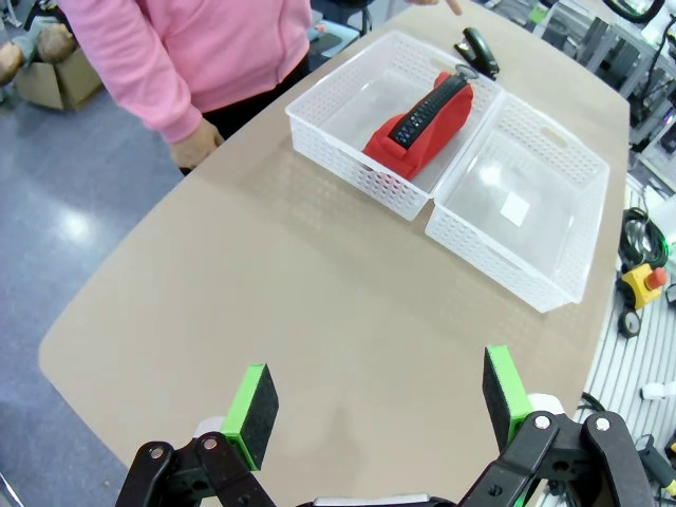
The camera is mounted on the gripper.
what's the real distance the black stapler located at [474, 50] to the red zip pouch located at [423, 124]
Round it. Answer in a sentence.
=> The red zip pouch located at [423, 124] lies at a distance from the black stapler located at [474, 50] of about 36 cm.
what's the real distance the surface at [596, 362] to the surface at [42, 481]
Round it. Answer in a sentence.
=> The surface at [42, 481] lies at a distance from the surface at [596, 362] of about 175 cm.
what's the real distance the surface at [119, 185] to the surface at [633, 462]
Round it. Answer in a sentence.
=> The surface at [633, 462] lies at a distance from the surface at [119, 185] of about 182 cm.
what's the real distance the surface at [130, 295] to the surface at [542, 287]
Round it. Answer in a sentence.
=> The surface at [542, 287] lies at a distance from the surface at [130, 295] of about 49 cm.
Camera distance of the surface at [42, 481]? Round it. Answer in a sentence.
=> The surface at [42, 481] lies at roughly 94 cm from the camera.
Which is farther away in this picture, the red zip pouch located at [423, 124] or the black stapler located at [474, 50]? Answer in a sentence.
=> Of the red zip pouch located at [423, 124] and the black stapler located at [474, 50], the more distant from the viewpoint is the black stapler.
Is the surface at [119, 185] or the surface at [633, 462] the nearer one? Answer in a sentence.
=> Comparing the surface at [119, 185] and the surface at [633, 462], the smaller distance from the camera belongs to the surface at [633, 462].
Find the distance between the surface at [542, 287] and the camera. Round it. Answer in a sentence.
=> From where the picture was taken, the surface at [542, 287] is about 41 cm away.
